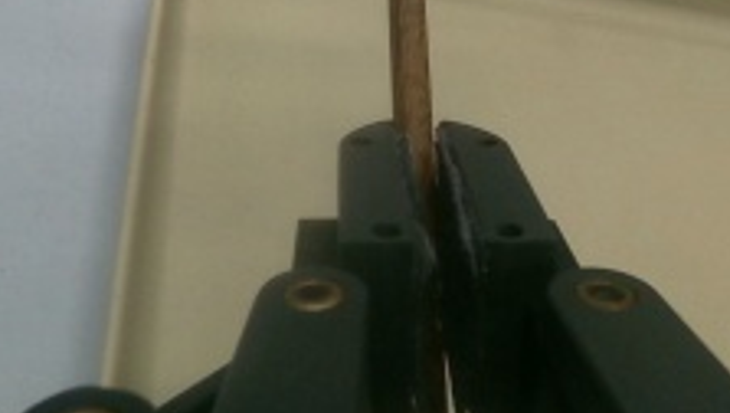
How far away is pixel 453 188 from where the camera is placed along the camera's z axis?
0.089 metres

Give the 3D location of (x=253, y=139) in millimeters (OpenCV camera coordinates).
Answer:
(-28, -17, 180)

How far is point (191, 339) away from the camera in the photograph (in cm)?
15.2

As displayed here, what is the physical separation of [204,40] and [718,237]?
159 mm

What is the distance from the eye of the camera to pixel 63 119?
0.554 ft

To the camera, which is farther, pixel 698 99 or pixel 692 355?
pixel 698 99

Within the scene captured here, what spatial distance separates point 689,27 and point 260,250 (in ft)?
0.606

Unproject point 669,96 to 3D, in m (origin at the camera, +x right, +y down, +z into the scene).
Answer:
(0.101, -0.037, 0.236)

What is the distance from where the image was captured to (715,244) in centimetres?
21.1

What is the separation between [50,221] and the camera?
0.514 feet

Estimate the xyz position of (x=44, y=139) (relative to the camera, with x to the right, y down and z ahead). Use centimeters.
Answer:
(-7.6, -1.6, 16.5)

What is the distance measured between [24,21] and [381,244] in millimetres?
147

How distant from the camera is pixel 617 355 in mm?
63

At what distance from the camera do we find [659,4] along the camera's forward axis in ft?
0.829

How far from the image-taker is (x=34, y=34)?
0.583 feet

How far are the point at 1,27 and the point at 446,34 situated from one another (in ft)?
0.414

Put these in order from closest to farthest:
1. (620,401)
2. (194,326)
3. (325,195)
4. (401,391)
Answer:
(620,401) → (401,391) → (194,326) → (325,195)

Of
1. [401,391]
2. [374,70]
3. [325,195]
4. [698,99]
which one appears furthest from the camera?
[698,99]

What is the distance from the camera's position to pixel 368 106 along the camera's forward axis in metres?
0.196

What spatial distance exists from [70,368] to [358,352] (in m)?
0.101

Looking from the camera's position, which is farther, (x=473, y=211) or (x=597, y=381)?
(x=473, y=211)

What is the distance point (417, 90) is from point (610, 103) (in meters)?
0.138

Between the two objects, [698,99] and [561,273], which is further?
[698,99]
